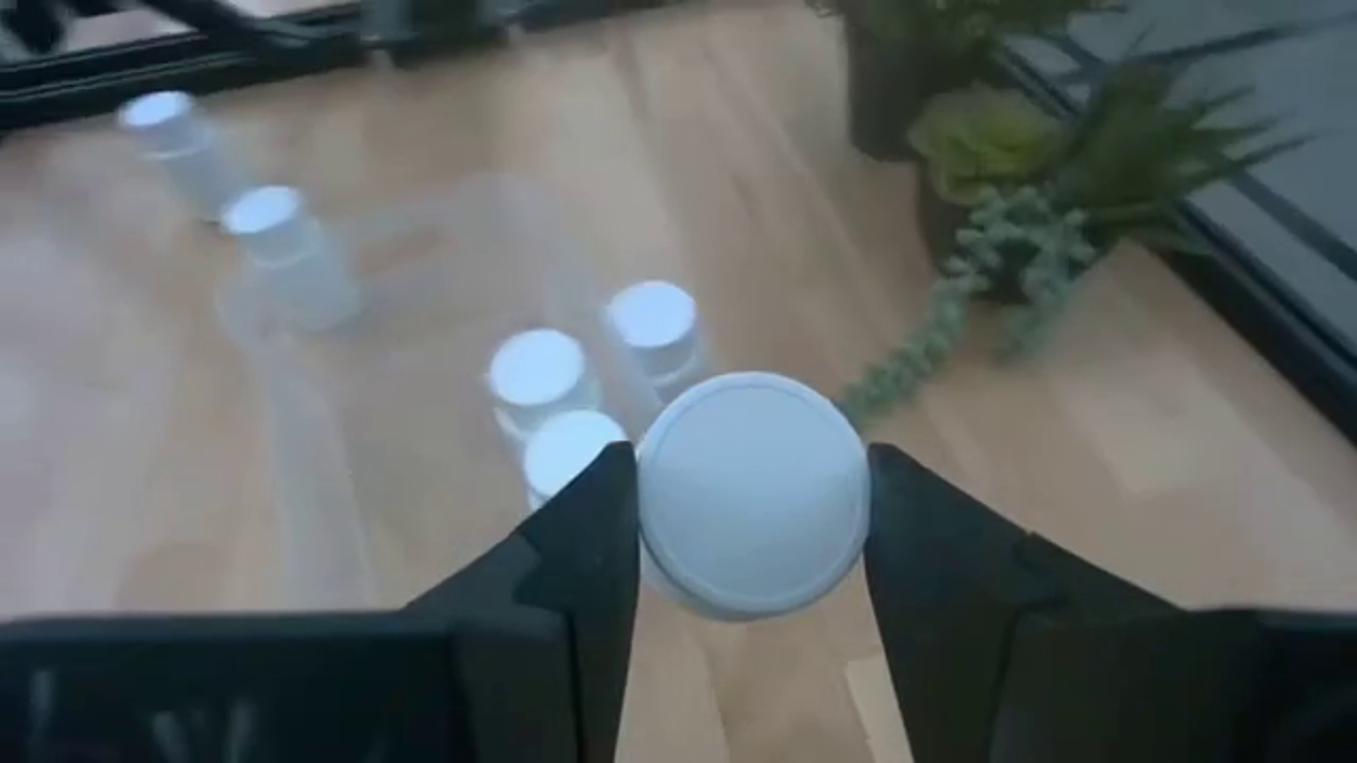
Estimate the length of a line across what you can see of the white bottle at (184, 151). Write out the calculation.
Physical size ≈ 3.6 cm
Edges: (163, 168), (211, 130)
Size in pixels = √((211 - 163)² + (168 - 130)²) = 61 px
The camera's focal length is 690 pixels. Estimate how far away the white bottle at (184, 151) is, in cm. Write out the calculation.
Distance = focal length × physical size / size in pixels = 690 × 3.6 / 61 = 40.7 cm
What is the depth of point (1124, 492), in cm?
28.4
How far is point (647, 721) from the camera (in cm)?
24.4
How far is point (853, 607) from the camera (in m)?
0.264
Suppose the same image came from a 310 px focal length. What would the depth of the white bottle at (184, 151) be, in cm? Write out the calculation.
Distance = focal length × physical size / size in pixels = 310 × 3.6 / 61 = 18.3 cm
